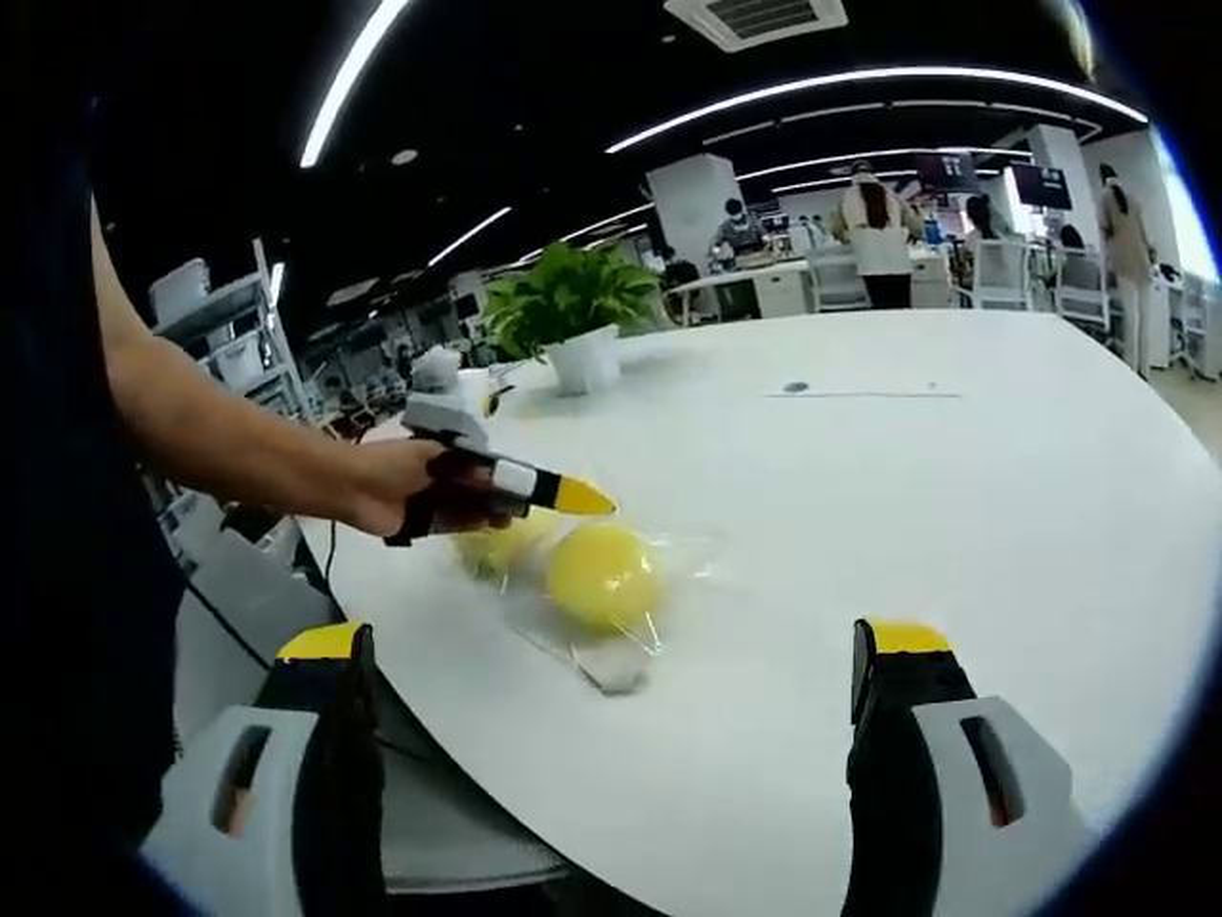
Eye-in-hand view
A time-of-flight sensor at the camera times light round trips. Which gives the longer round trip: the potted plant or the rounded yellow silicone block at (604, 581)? The potted plant.
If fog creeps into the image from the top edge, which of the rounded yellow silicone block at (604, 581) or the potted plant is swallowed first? The potted plant.
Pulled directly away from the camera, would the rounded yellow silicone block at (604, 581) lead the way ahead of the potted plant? No.
